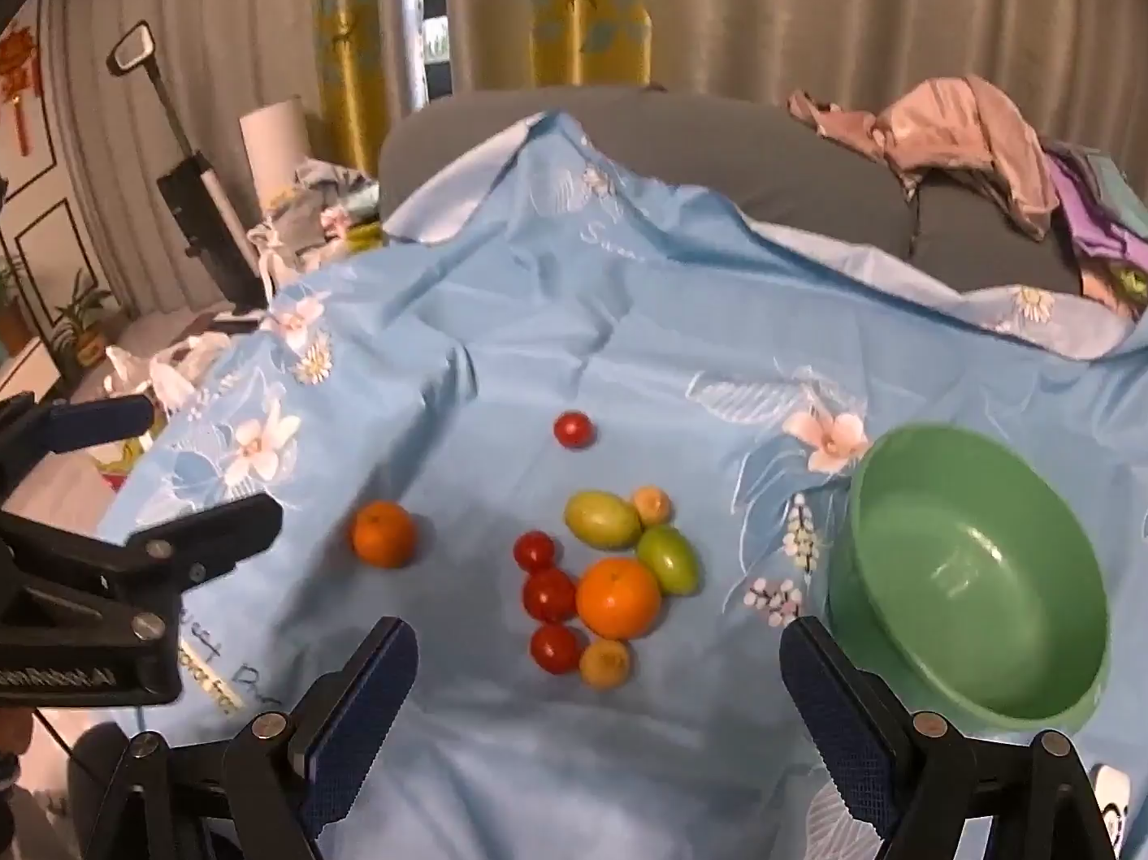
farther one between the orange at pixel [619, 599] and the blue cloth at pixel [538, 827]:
the orange
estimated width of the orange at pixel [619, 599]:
3.5 centimetres
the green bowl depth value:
21.4 centimetres
